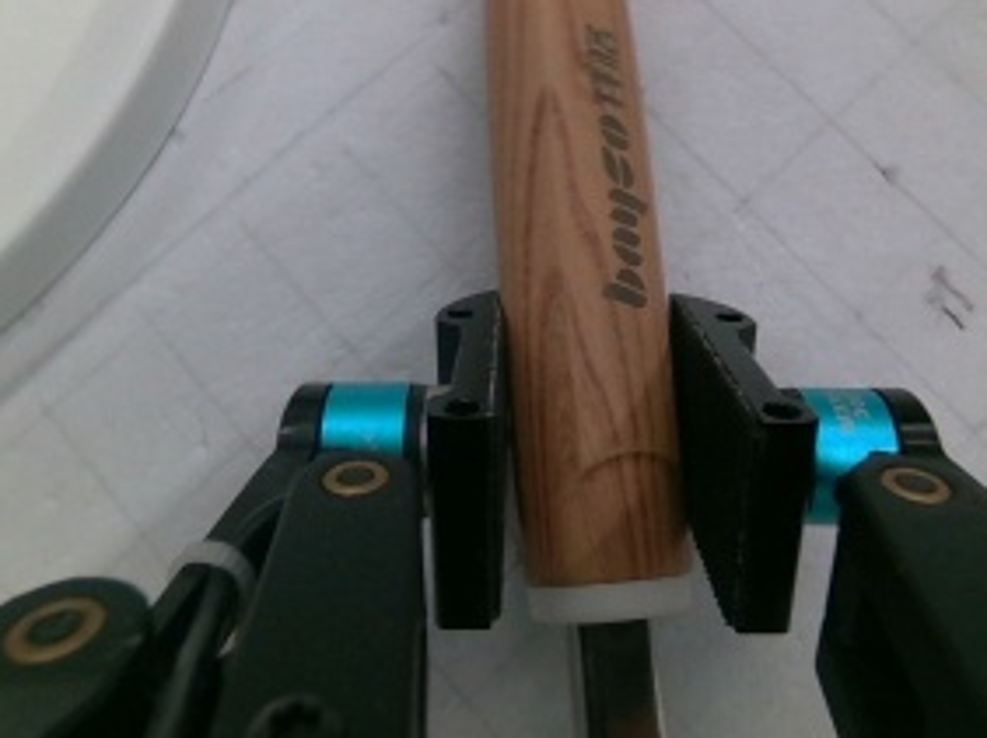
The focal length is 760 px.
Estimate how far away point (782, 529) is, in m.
0.07
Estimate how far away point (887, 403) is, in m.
0.08
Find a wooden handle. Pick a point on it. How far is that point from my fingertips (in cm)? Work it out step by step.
Where the fingertips would meet: at (579, 372), depth ≈ 11.4 cm
Wooden handle: at (582, 295), depth ≈ 8.6 cm
Forward = object depth - fingertip depth = 8.6 - 11.4 = -2.8 cm
Right of the fingertips ≈ -0.2 cm
Down from the fingertips ≈ -1.0 cm
Total distance = sqrt(forward^2 + right^2 + down^2) = sqrt((-2.8)^2 + (-0.2)^2 + (-1.0)^2) = 3.0 cm
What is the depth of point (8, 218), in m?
0.11
